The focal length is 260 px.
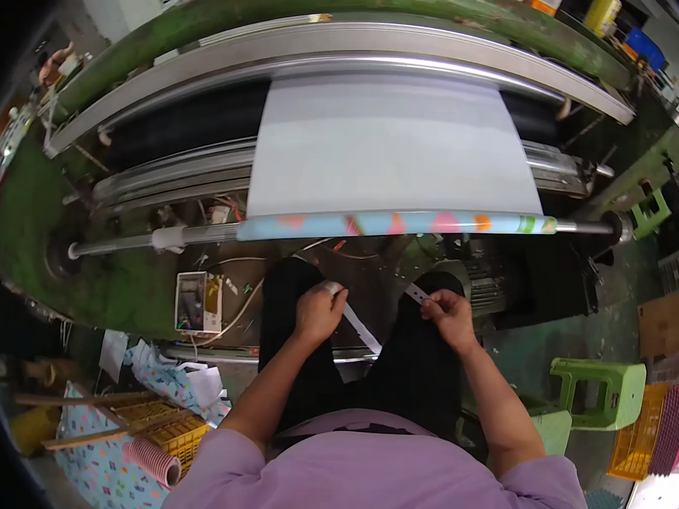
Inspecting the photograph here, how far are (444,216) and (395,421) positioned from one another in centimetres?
30.5

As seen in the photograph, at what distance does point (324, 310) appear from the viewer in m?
0.42

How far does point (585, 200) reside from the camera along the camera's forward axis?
1.321 feet

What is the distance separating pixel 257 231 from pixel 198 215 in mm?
868

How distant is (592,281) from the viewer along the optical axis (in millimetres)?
396

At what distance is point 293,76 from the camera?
402 mm

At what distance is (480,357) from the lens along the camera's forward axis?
340 mm

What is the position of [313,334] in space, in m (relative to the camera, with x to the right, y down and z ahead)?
(-0.043, 0.127, 0.406)

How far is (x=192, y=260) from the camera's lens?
0.98 metres

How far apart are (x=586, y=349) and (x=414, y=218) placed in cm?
145.4

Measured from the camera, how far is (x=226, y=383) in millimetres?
992

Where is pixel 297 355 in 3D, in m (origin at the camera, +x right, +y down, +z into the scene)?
(-0.069, 0.158, 0.390)

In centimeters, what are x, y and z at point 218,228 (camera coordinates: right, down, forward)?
(-16.3, -3.4, 32.3)

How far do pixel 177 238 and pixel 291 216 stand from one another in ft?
0.57

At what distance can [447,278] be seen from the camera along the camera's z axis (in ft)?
1.72

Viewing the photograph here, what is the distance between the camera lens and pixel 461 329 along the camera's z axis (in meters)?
0.37
